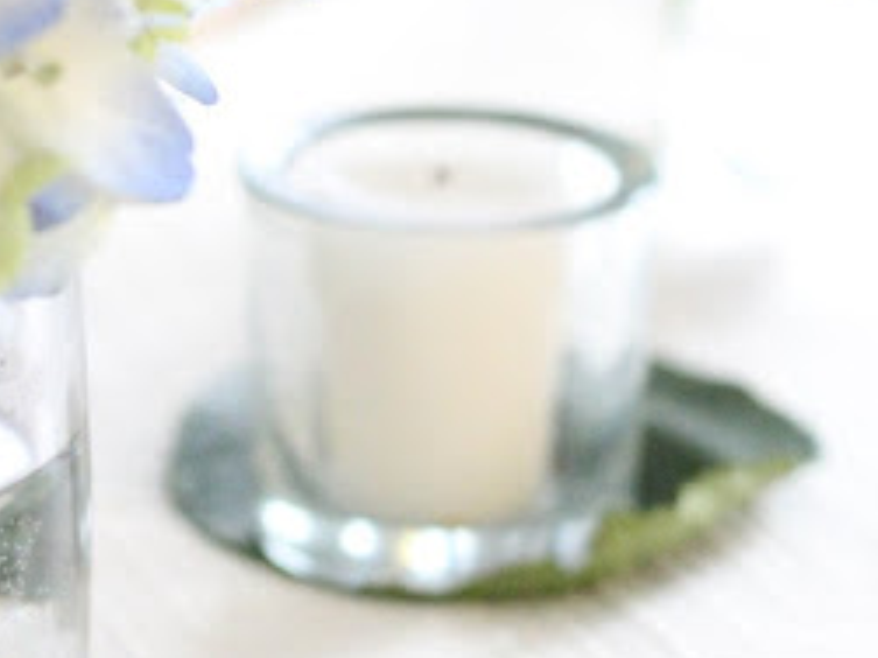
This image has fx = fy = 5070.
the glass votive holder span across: 5.7 centimetres
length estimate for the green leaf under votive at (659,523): 9.7 centimetres
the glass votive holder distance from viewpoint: 72.3 centimetres
